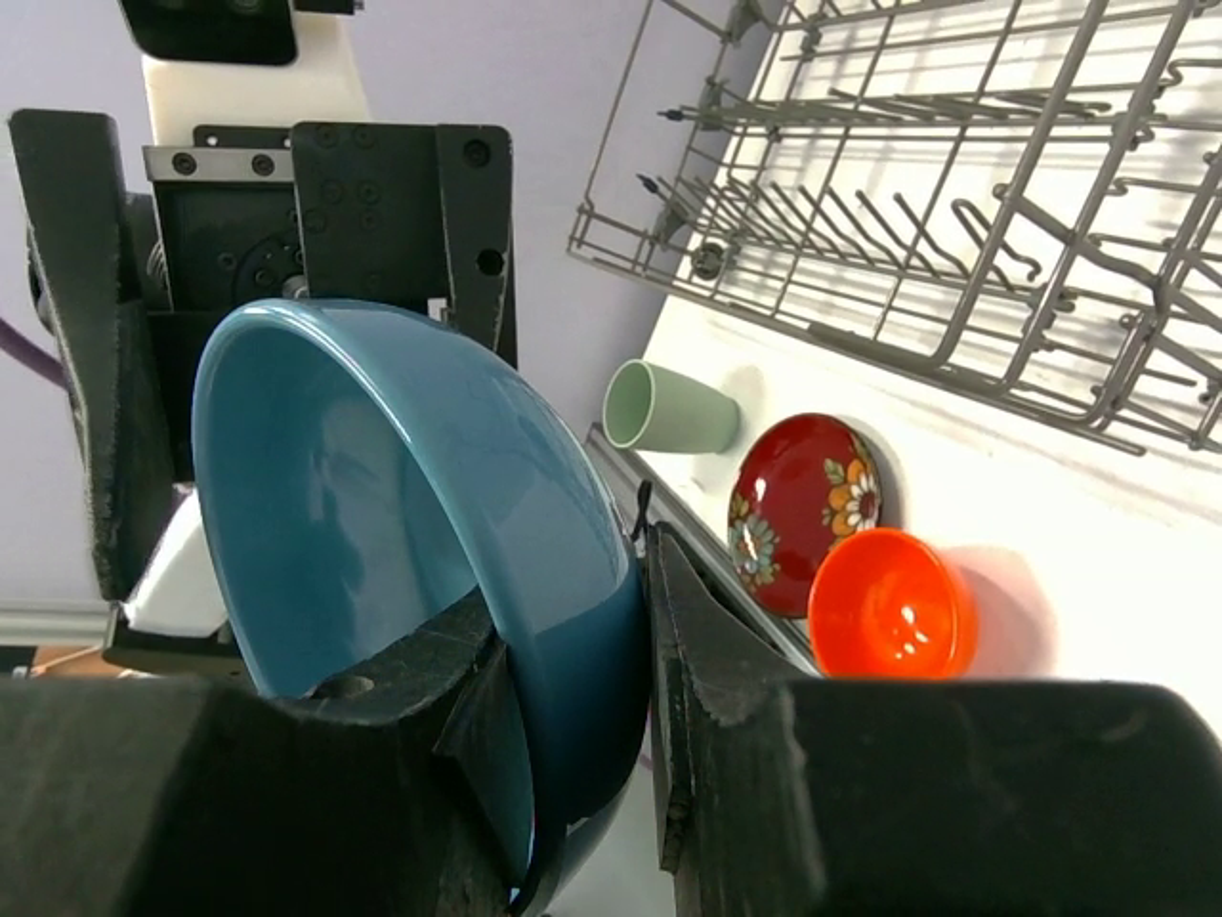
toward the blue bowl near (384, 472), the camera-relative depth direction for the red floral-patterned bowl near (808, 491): closer
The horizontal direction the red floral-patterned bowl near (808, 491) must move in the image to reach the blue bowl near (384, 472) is left.
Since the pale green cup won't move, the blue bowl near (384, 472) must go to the right in the image to meet it.
